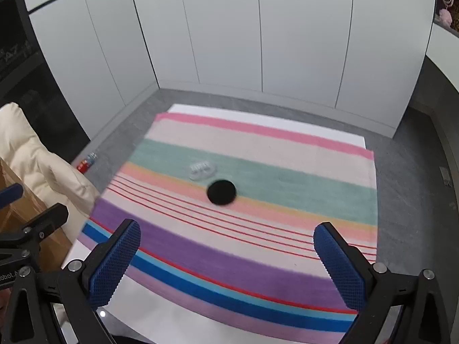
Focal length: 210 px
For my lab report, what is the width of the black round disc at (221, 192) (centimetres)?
Approx. 5.3 cm.
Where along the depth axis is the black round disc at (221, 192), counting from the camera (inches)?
Approx. 15.0 in.
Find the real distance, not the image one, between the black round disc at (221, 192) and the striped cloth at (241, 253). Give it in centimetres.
Approx. 12.0 cm.
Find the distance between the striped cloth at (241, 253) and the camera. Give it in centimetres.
Approx. 30.8 cm.
